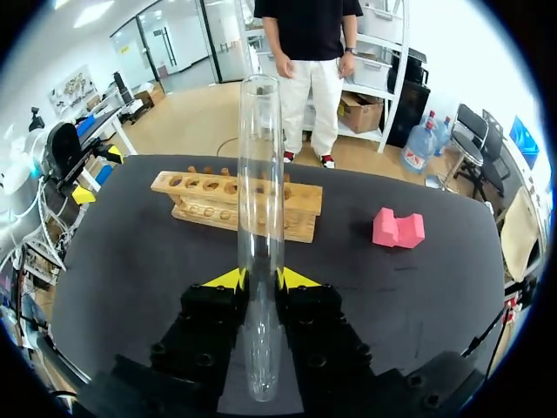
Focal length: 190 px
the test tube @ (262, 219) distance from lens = 94 mm
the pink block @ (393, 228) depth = 214 mm
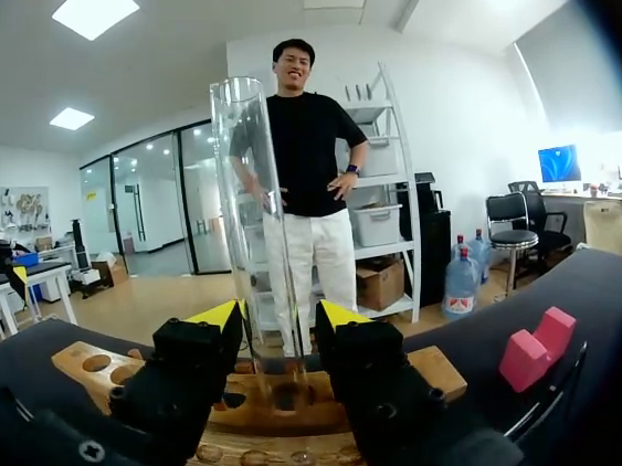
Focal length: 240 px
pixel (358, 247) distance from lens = 1370 mm
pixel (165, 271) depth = 3377 mm
